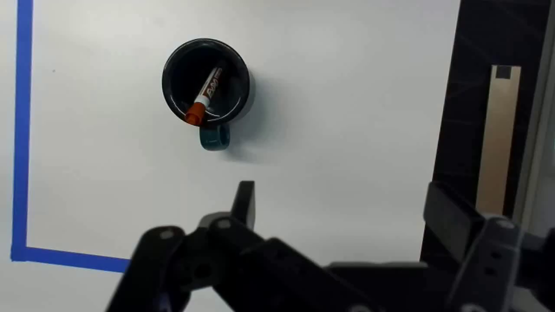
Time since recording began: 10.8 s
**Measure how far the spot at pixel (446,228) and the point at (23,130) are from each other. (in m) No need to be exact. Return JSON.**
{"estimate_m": 0.58}

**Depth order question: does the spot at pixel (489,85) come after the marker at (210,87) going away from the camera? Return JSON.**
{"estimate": true}

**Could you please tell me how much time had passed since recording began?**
10.8 seconds

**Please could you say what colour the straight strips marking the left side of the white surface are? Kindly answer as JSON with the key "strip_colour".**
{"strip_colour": "blue"}

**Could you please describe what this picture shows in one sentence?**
Seen from above, a dark mug with an orange-capped marker inside stands on a white surface edged with blue lines, with black gripper fingers at the bottom of the view.

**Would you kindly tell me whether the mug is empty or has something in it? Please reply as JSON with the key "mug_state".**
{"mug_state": "has something in it"}

